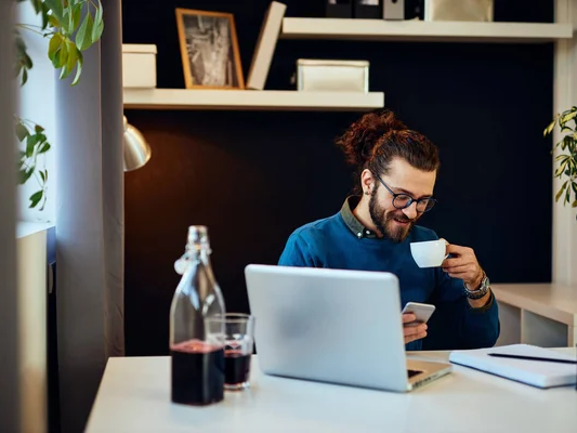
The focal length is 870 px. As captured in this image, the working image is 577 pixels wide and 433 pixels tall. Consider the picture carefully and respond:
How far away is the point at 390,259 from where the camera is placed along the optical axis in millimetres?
2590

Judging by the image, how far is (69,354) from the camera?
89.5 inches

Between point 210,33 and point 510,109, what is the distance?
4.72ft

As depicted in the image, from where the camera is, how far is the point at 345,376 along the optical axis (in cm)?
168

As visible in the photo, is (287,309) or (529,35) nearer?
(287,309)

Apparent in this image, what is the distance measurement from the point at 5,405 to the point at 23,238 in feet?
1.47

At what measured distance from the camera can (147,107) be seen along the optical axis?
368 cm

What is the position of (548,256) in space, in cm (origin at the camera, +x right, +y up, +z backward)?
(123, -19, -409)

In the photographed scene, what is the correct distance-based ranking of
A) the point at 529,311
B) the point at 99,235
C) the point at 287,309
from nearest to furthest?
the point at 287,309
the point at 99,235
the point at 529,311

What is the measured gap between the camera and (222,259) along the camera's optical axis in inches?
154

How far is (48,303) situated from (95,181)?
0.35 metres

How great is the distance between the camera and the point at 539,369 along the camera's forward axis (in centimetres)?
175

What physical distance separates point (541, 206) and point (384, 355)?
8.79 feet

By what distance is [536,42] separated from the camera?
3968 millimetres

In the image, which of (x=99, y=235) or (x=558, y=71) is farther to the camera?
(x=558, y=71)

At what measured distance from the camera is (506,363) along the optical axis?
71.3 inches

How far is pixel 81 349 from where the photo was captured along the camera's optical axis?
2282 mm

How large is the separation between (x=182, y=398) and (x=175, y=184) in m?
2.38

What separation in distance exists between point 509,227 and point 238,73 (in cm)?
147

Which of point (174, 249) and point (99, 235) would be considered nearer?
point (99, 235)

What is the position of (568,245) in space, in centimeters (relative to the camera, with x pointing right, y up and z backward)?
(129, -13, -398)

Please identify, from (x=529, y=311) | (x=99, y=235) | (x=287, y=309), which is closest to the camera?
(x=287, y=309)

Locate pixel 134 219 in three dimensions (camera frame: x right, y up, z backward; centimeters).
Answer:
(-68, -1, -384)
